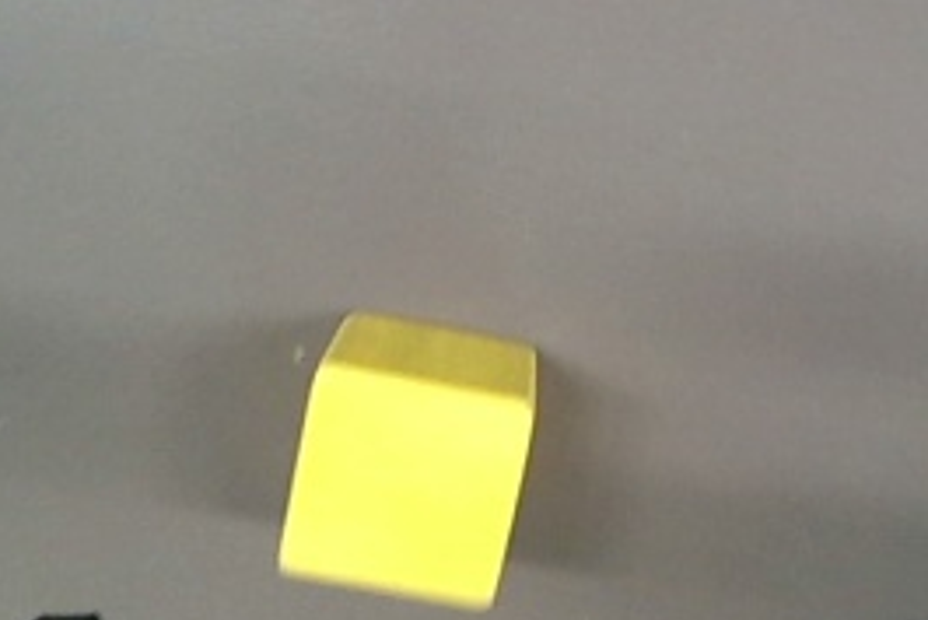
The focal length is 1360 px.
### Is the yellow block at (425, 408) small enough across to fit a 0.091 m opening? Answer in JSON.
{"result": true}

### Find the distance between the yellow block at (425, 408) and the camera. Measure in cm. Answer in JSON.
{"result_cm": 30.7}

